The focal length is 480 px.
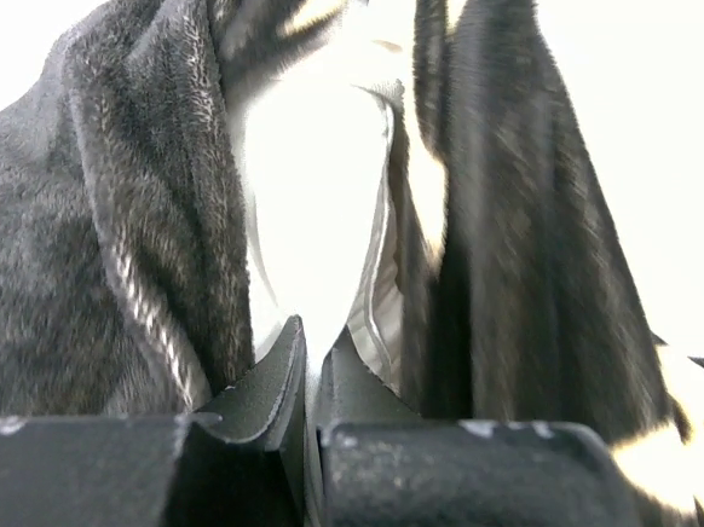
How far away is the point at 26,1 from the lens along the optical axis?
356 mm

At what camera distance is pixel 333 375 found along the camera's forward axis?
0.316ft

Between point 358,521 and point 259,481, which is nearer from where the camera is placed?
point 358,521

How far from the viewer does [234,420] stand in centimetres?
7.2

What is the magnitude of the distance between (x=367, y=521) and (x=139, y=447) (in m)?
0.016

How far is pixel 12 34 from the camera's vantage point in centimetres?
35.4

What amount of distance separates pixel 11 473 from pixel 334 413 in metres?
0.052

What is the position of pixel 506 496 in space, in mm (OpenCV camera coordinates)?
(10, 15, 30)

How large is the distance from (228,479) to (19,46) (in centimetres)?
43.0

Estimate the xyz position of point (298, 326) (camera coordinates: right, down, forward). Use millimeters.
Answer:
(-15, 18, 131)

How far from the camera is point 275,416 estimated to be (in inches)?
2.94

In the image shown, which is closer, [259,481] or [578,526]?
[578,526]

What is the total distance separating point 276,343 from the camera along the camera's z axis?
0.115 metres

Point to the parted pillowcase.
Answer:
(312, 195)

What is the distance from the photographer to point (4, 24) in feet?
1.167

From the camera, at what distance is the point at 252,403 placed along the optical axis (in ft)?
0.267

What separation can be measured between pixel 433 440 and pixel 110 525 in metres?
0.021
